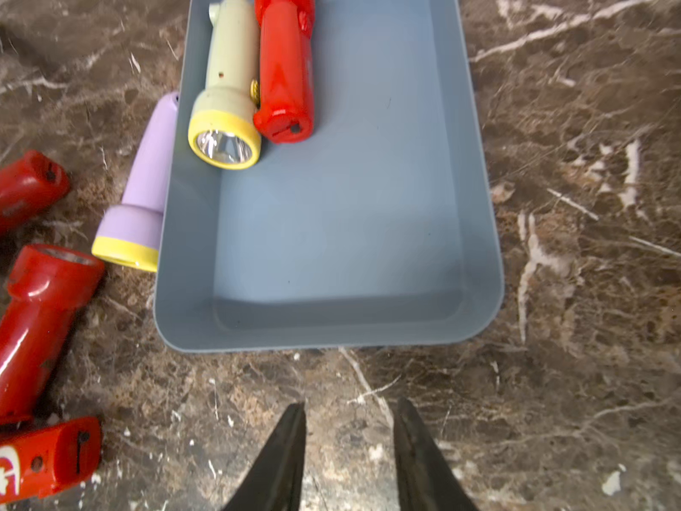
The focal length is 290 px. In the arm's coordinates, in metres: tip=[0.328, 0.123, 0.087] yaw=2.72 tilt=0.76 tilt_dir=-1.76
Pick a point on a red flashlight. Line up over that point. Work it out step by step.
Red flashlight: pixel (285, 118)
Going straight down, the gripper lands at: (377, 384)
Offset right in the image ≈ -0.052 m
Offset up in the image ≈ 0.152 m
Image right, in the arm's axes = (cos(yaw), sin(yaw)) = (cos(2.72), sin(2.72)) = (-0.912, 0.409)
Image up, in the arm's axes = (-sin(yaw), cos(yaw)) = (-0.409, -0.912)
Move = offset right * image right + offset up * image up = -0.052 * (-0.912, 0.409) + 0.152 * (-0.409, -0.912) = (-0.015, -0.160) m
New position = tip + move = (0.328, 0.123) + (-0.015, -0.160) = (0.313, -0.037) m
Length of the move = sqrt((-0.015)^2 + (-0.160)^2) = 0.161 m
Lined up already (within 0.02 m)? 0.161 >= 0.02, so no
